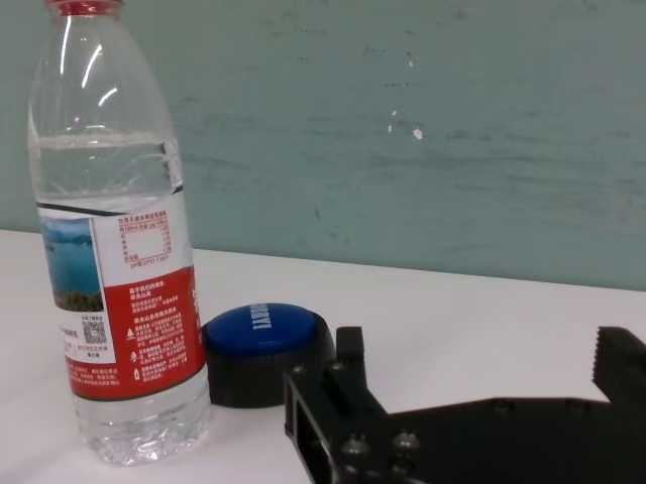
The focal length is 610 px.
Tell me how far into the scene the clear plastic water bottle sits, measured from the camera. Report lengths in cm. about 25.6cm
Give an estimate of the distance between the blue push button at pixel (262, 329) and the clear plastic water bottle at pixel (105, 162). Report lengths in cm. about 13.3cm
